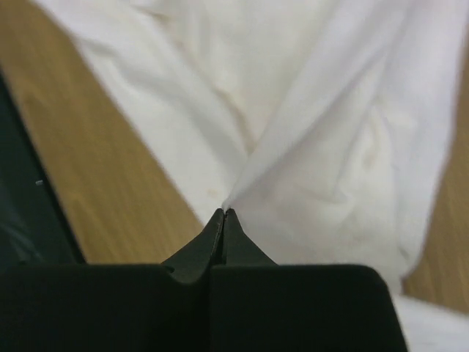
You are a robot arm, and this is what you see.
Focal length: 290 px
Question: Where does the cloth @ [302, 114] sit laterally compared with the fingertips?
A. 6 cm left
B. 6 cm right
Answer: B

